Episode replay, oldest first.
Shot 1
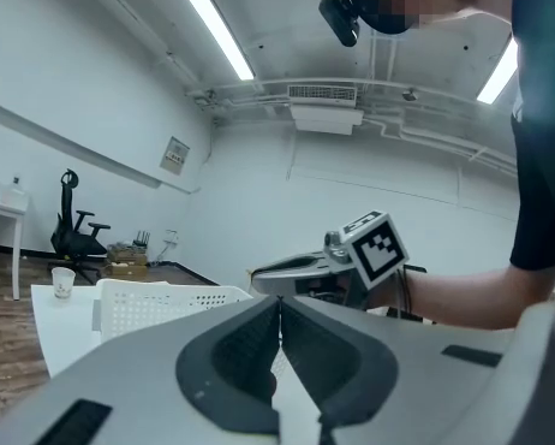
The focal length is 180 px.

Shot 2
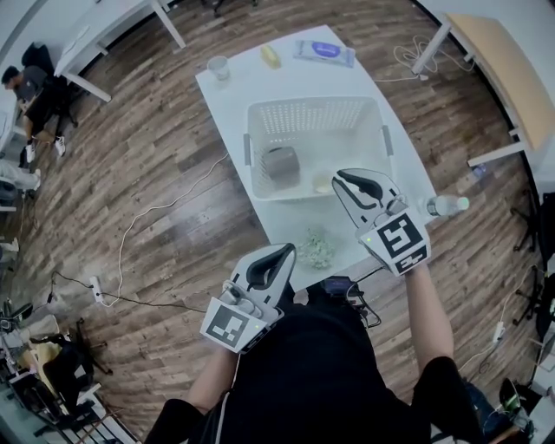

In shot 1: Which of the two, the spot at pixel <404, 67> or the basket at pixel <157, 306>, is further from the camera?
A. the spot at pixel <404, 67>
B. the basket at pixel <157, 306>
A

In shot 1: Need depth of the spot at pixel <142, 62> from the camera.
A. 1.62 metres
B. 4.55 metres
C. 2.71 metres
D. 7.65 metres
A

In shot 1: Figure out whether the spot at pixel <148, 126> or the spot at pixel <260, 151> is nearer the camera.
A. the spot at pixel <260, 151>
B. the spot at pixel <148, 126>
B

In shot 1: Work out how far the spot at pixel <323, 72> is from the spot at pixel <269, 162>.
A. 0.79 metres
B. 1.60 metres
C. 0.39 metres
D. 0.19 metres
B

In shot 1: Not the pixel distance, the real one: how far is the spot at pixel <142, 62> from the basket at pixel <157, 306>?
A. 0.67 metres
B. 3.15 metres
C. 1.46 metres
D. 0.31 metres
B

